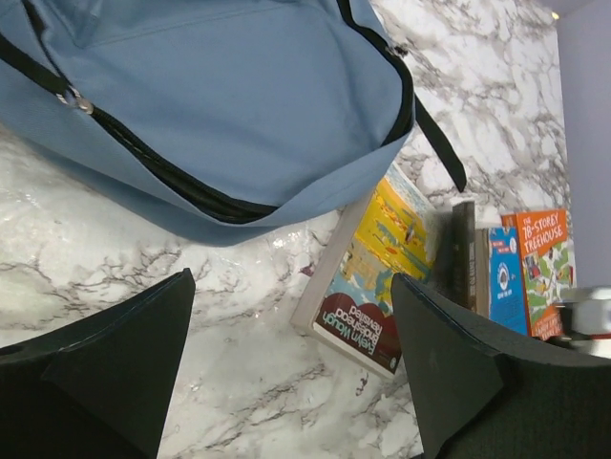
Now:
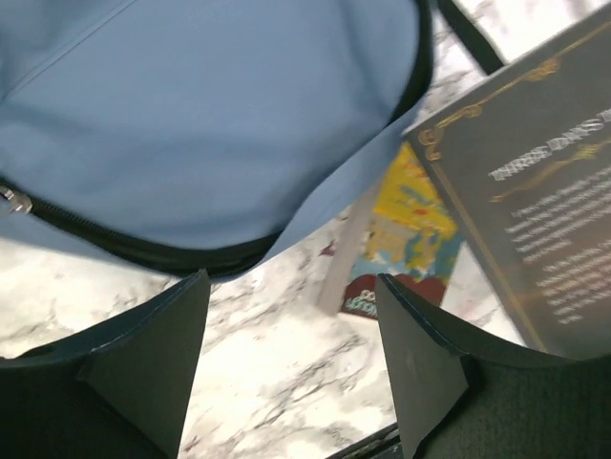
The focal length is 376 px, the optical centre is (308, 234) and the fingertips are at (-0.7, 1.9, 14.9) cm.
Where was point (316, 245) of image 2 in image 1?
[297, 262]
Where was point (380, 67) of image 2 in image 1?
[373, 114]
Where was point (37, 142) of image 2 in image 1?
[105, 78]
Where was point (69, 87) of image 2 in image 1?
[137, 57]
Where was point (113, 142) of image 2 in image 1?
[162, 102]
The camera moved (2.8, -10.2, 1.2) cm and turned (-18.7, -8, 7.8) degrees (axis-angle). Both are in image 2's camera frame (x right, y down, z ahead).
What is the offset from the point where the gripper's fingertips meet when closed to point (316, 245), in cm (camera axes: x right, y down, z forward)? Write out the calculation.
Match in image 1: (297, 262)
Lens distortion: small
With the camera's turn undone = (297, 262) rotated by (18.7, 8, -7.8) degrees = (346, 135)
Shift in y = 135 − 245 = -110 px
Pixels from centre = 135 − 234 = -99 px
Depth = (focal length × move down − pixels from centre × move ahead) / shift = (376 × (-10.2) − (-99) × 1.2) / (-110) = (-3835.2 − (-118.8)) / (-110) = -3716.4 / (-110) = 33.8 cm
Right of the camera = (x − centre x) × depth / focal length = (316 − 308) × 33.8 / 376 = 0.7 cm
Down from the camera = (y − centre y) × depth / focal length = (245 − 234) × 33.8 / 376 = 1.0 cm
Offset = (right, down, depth) − fingertips = (0.7, 1.0, 33.8) − (-0.7, 1.9, 14.9) = (1.4, -0.9, 18.9) cm
Is that point where the fingertips would close? no
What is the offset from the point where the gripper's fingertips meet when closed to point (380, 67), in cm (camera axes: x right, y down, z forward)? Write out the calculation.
Match in image 1: (373, 114)
Lens distortion: small
With the camera's turn undone = (373, 114) rotated by (18.7, 8, -7.8) degrees = (417, -65)
Shift in y = -65 − 67 = -132 px
Pixels from centre = -65 − 234 = -299 px
Depth = (focal length × move down − pixels from centre × move ahead) / shift = (376 × (-10.2) − (-299) × 1.2) / (-132) = (-3835.2 − (-358.8)) / (-132) = -3476.4 / (-132) = 26.3 cm
Right of the camera = (x − centre x) × depth / focal length = (380 − 308) × 26.3 / 376 = 5.0 cm
Down from the camera = (y − centre y) × depth / focal length = (67 − 234) × 26.3 / 376 = -11.7 cm
Offset = (right, down, depth) − fingertips = (5.0, -11.7, 26.3) − (-0.7, 1.9, 14.9) = (5.7, -13.6, 11.4) cm
Is that point where the fingertips would close? no
